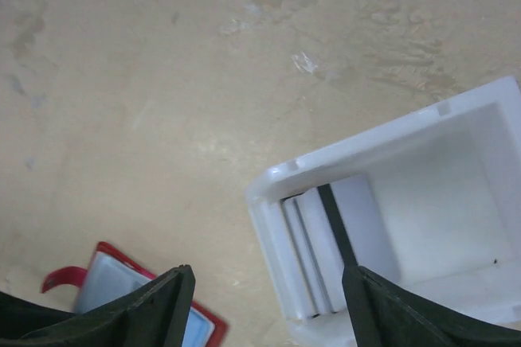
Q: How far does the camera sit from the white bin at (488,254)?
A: Looks like 24.5 cm.
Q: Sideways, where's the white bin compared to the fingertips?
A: I'd say 15.6 cm to the right.
